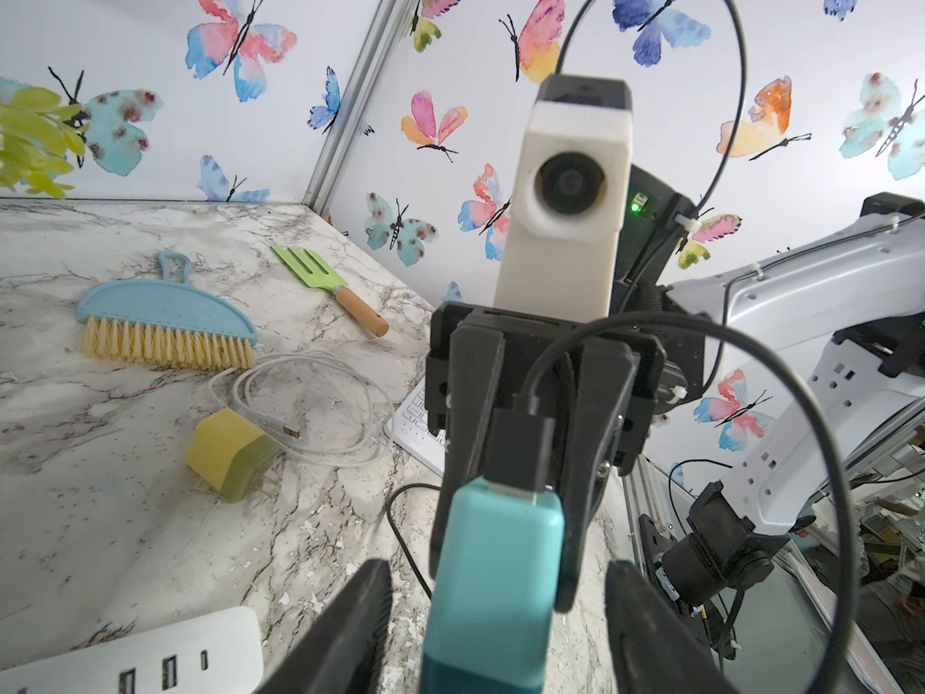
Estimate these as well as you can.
Q1. Would the white power strip near column 198, row 656 take up more of the picture if it were relocated to the blue brush near column 156, row 321's position?
A. yes
B. no
A1. B

Q2. Would shifting the gripper to the right, as the camera sees it, shrink its sideways misalignment with the blue brush near column 156, row 321?
A. yes
B. no
A2. B

